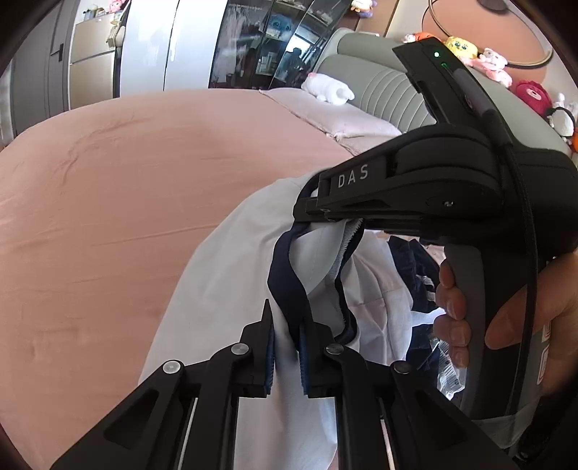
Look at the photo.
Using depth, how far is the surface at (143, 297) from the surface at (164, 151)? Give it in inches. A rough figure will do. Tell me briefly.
Roughly 13 in in a straight line.
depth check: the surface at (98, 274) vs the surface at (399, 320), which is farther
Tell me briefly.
The surface at (98, 274) lies farther out.
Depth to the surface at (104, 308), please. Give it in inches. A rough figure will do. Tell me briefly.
The depth is 7 in.
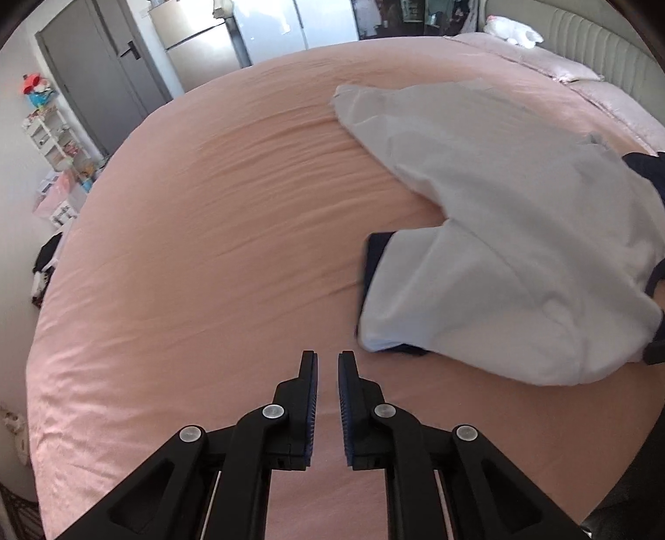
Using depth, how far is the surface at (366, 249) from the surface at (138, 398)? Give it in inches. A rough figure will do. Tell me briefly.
Roughly 8 in in a straight line.
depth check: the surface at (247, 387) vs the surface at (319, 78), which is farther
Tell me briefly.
The surface at (319, 78) lies farther out.
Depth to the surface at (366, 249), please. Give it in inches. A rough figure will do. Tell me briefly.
The depth is 7 in.
